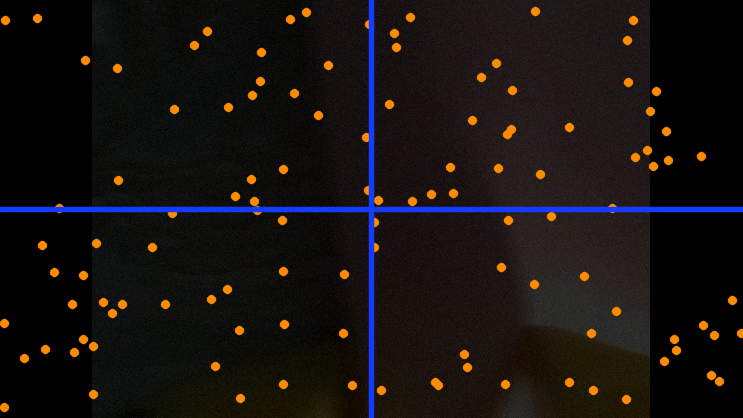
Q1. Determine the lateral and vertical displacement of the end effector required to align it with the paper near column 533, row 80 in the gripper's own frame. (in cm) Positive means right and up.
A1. [+1.4, +4.9]

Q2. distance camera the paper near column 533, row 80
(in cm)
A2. 7.8

